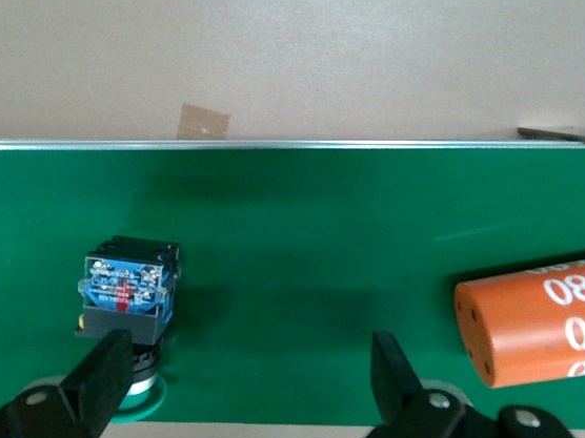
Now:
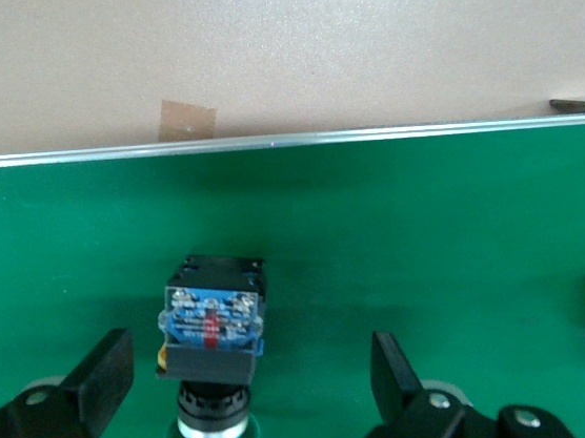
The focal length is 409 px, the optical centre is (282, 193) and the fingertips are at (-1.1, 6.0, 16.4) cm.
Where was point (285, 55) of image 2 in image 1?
[294, 72]
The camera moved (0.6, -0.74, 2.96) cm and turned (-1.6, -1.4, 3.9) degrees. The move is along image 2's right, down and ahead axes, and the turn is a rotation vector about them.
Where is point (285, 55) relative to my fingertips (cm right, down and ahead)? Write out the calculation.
In image 1: (294, 72)
Lens distortion: small
With the camera's turn undone = (294, 72) rotated by (1.6, 1.4, -3.9) degrees = (295, 58)
Parallax in x = 295 − 285 = 10 px
Pixels from centre = 295 − 282 = 13 px
Depth = (focal length × move right − pixels from centre × move ahead) / parallax = (409 × 0.6 − 13 × 2.96) / 10 = (245.4 − 38.48) / 10 = 206.92 / 10 = 20.7 cm
Right of the camera = (x − centre x) × depth / focal length = (285 − 282) × 20.7 / 409 = 0.2 cm
Down from the camera = (y − centre y) × depth / focal length = (55 − 193) × 20.7 / 409 = -7.0 cm
Offset = (right, down, depth) − fingertips = (0.2, -7.0, 20.7) − (-1.1, 6.0, 16.4) = (1.3, -13.0, 4.3) cm
Between the fingers? no
